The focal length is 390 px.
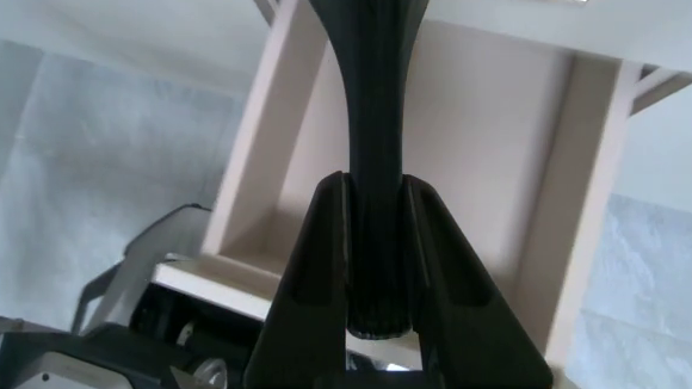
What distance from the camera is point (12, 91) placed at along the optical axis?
0.942 m

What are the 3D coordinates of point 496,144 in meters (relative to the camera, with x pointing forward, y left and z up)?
(0.479, -0.186, 0.061)

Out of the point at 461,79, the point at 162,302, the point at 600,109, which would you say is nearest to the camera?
the point at 600,109

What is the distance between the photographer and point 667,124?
15.61 inches

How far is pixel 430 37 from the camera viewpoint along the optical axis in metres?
0.503

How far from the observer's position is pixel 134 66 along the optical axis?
0.808 metres

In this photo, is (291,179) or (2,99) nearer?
(291,179)

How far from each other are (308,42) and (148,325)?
55.7cm

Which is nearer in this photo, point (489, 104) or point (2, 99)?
point (489, 104)

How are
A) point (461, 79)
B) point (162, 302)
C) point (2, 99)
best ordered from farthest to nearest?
1. point (2, 99)
2. point (162, 302)
3. point (461, 79)

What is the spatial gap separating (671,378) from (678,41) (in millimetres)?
805

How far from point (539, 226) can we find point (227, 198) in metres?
0.338

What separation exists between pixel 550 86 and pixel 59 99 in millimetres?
1123

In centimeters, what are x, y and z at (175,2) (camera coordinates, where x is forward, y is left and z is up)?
(44.3, 19.3, 21.8)

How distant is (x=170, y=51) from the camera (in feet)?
2.100

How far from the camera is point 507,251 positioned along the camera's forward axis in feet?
1.544

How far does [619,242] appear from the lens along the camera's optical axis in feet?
2.562

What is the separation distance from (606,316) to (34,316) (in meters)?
1.372

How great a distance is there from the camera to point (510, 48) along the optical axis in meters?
0.489

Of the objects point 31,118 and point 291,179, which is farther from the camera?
point 31,118

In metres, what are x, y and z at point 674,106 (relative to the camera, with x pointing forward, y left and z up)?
(0.359, -0.305, 0.081)

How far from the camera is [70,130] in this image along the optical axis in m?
0.993

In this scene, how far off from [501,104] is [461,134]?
6.1cm
